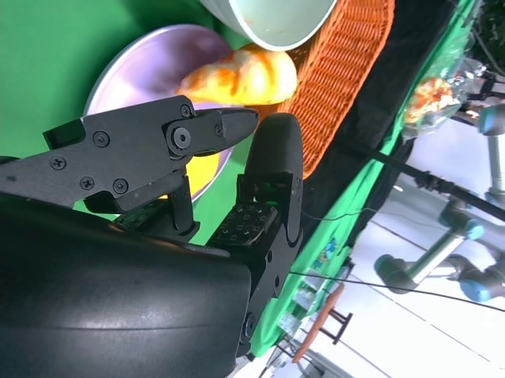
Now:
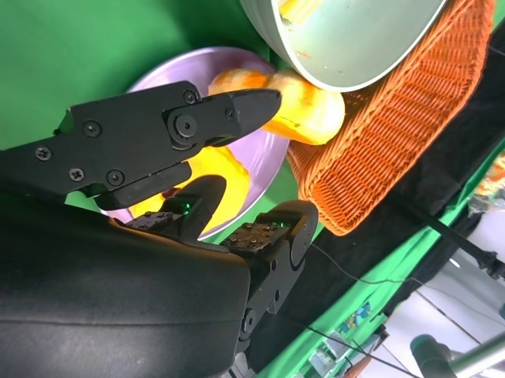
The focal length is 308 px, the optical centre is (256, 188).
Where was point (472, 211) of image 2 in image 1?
[405, 138]
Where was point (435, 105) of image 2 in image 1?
[361, 49]
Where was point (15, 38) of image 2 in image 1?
out of view
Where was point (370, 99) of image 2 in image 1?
[308, 53]
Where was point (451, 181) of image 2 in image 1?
[384, 115]
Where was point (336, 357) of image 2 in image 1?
[316, 290]
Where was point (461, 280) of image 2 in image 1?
[405, 201]
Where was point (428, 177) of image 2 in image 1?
[365, 115]
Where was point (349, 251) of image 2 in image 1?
[309, 196]
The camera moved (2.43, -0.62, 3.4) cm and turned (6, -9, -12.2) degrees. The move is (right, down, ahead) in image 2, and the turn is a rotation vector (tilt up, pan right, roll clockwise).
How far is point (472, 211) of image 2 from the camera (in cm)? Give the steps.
In image 1: (405, 138)
Lens distortion: small
Without the rotation = (405, 138) rotated by (-6, 9, 12.2) degrees = (473, 208)
Disparity in y = 208 - 211 = -3 px, too small to triangulate
Estimated depth ≈ 89.0 cm
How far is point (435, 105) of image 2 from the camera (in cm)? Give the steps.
In image 1: (361, 49)
Lens distortion: small
Without the rotation = (361, 49) rotated by (-6, 9, 12.2) degrees = (438, 108)
Disparity in x = 438 - 435 = 3 px, too small to triangulate
Estimated depth ≈ 42.9 cm
